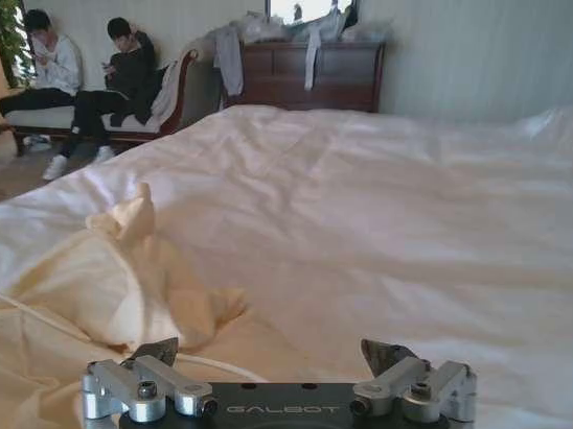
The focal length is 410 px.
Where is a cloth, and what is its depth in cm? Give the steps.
Pixel: (62, 72)
Edge pixels: (36, 65), (80, 64)
Apparent span = √((80 - 36)² + (65 - 64)²) = 44 px
Physical span ≈ 39.6 cm
Depth = focal length · physical span / apparent span = 410 · 39.6 / 44 = 369.0 cm
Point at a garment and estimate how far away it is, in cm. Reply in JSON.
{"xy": [35, 98], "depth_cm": 356.4}
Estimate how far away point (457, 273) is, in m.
0.475
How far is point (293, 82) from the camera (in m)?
2.931
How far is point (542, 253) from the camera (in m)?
0.505
